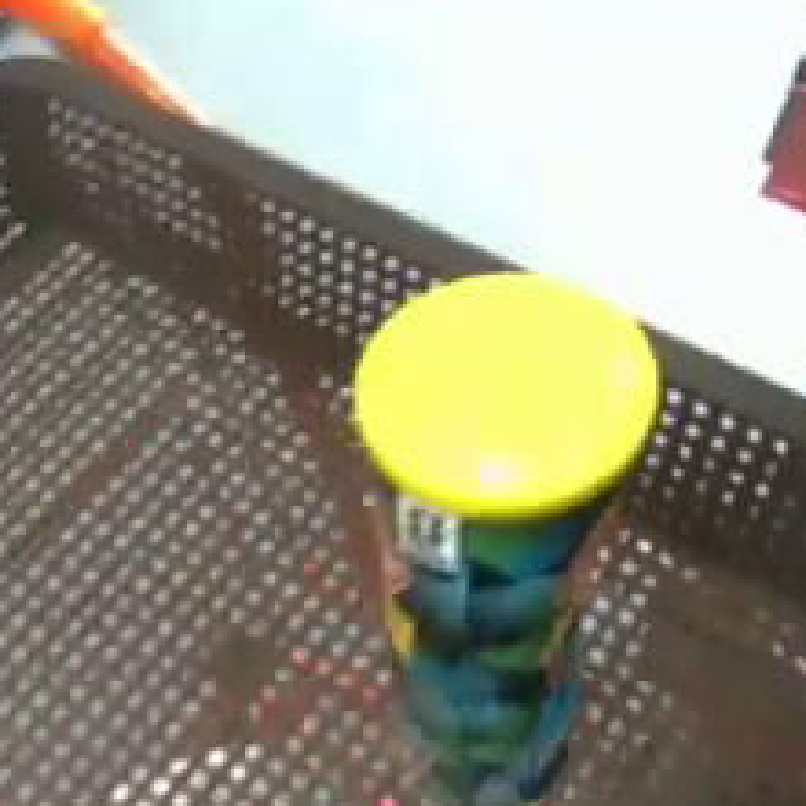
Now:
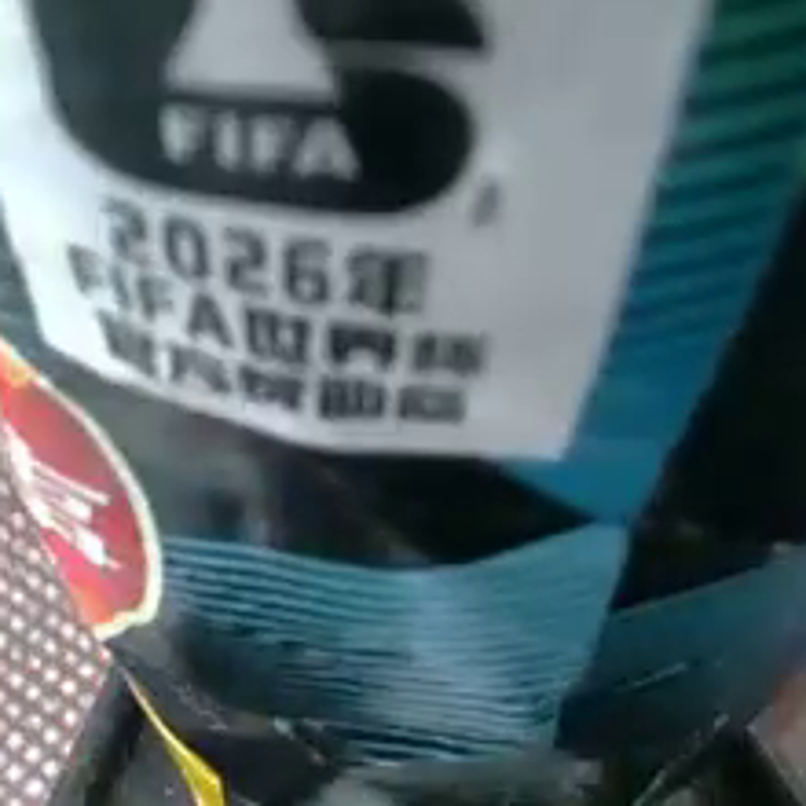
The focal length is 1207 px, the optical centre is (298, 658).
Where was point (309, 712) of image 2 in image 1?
on the gripper
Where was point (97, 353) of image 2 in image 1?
moved
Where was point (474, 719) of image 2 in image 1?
moved
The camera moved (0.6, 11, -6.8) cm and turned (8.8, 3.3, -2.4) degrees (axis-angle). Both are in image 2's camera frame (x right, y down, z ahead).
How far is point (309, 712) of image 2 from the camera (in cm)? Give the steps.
Same point in image 1: it moves with the camera, so can't triangulate
Estimated depth ≈ 6.5 cm
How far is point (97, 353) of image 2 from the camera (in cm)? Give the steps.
Same point in image 1: it moved, so can't triangulate
Estimated depth ≈ 4.7 cm
